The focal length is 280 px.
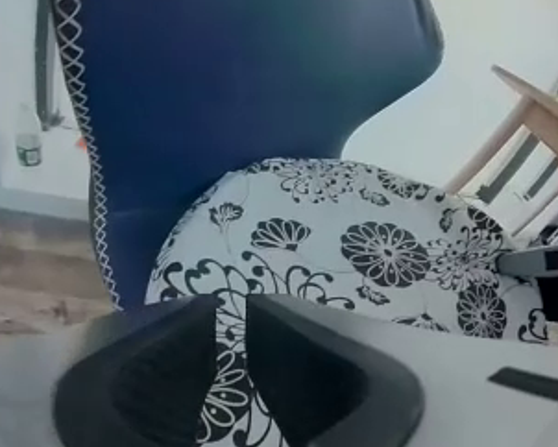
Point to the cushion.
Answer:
(366, 233)

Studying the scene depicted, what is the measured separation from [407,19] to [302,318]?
38.0 centimetres

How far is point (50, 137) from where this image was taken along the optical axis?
60.7 cm

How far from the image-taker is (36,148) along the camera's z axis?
0.477 m

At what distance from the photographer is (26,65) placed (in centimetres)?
44.0

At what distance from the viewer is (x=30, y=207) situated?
1.767ft

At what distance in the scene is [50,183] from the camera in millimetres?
544

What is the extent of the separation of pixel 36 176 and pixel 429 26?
33.56 inches

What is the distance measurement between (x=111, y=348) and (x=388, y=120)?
126.7 cm

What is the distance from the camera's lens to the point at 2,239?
1.575 ft

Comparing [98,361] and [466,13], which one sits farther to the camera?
[466,13]

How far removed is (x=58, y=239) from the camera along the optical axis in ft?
1.861

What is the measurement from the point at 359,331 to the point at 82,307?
2.186ft

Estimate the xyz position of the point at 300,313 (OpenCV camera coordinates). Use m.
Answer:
(0.007, 0.029, 0.094)

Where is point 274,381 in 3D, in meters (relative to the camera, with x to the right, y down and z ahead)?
(0.000, 0.058, 0.100)

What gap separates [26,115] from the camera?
0.429 m
